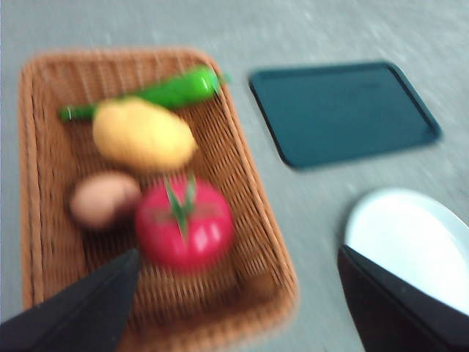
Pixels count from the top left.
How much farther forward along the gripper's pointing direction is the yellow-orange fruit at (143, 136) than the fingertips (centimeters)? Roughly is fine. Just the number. 20
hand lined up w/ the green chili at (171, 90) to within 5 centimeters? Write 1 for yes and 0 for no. 0
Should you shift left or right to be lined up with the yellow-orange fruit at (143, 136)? left
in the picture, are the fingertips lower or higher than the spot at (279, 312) higher
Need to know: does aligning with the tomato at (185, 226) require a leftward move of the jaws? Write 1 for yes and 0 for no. 1
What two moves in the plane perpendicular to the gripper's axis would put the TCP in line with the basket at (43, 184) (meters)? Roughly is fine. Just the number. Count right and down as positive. [-0.16, 0.03]
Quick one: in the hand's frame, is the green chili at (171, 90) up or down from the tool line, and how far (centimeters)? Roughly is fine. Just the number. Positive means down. -3
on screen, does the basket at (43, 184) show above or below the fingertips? above
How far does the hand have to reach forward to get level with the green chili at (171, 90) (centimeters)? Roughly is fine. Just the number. 26
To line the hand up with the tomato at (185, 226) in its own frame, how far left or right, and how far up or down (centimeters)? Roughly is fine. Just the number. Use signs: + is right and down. [-4, 6]
